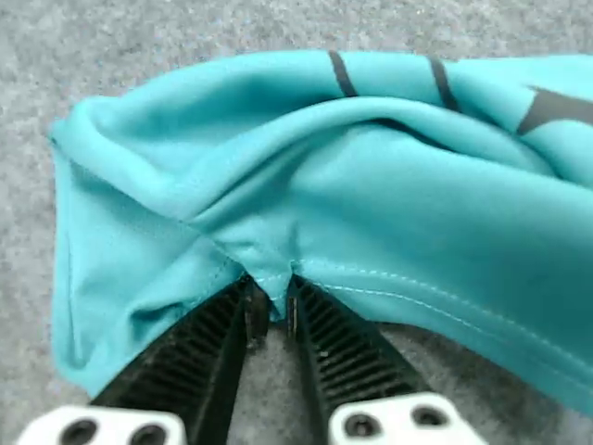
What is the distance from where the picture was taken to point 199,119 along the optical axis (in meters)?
0.125

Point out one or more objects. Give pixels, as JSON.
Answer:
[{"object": "teal shirt", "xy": [388, 194]}]

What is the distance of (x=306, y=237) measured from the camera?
0.127 m

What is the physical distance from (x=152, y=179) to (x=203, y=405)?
0.213 feet

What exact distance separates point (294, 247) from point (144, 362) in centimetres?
5.4

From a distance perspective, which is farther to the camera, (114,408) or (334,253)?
(334,253)

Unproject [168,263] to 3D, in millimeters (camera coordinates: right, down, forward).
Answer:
(-36, 14, 128)

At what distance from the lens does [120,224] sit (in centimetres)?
12.8

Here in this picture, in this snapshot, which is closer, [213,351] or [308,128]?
[213,351]

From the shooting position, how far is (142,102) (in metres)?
0.122

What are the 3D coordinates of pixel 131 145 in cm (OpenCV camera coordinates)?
(-4.6, -2.1, 12.5)

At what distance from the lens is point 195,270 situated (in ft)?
0.412

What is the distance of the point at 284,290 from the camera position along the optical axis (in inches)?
4.89

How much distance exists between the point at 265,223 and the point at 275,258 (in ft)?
0.035

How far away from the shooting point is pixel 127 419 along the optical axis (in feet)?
0.237

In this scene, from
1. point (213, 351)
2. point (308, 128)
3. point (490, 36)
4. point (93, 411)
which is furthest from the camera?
point (490, 36)

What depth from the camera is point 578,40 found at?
139mm

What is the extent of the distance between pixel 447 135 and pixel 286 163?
0.147 feet
